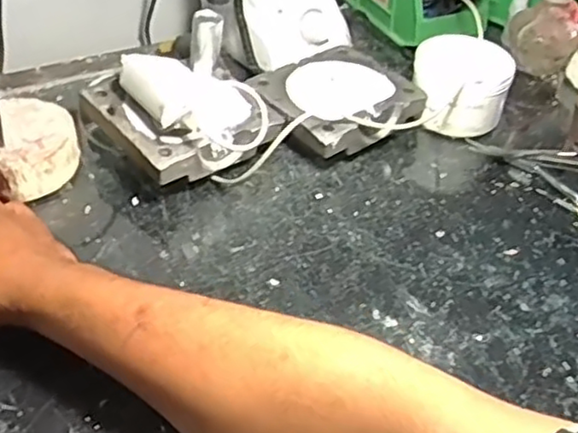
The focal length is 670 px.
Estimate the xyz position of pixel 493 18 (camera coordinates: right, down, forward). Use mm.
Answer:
(247, -238, 791)

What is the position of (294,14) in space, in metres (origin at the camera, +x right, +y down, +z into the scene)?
(0.007, -0.196, 0.656)

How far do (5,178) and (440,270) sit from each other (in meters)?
0.335

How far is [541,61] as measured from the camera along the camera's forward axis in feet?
2.294

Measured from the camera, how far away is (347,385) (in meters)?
0.326

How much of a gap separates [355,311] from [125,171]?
0.770ft

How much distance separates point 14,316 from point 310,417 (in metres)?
0.201

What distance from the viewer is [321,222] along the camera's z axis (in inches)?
20.97

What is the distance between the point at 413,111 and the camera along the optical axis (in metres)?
0.617

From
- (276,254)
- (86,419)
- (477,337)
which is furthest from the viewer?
(276,254)

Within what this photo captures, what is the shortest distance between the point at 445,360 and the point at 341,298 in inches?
3.37

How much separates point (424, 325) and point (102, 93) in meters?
0.320

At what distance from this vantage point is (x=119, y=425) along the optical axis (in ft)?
1.294

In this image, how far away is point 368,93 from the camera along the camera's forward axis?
23.61 inches

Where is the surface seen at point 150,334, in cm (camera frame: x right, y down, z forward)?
(-7.5, 6.5, 37.3)

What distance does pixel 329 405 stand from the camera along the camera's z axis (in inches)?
12.78

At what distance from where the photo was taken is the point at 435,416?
31.2 centimetres

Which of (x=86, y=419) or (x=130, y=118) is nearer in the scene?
(x=86, y=419)

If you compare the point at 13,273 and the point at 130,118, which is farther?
the point at 130,118

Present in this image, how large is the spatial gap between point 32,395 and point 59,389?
15 millimetres

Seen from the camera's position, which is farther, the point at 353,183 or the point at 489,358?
the point at 353,183

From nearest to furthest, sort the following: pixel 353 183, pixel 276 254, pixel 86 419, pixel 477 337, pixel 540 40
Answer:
1. pixel 86 419
2. pixel 477 337
3. pixel 276 254
4. pixel 353 183
5. pixel 540 40

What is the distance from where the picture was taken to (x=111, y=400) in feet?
1.326
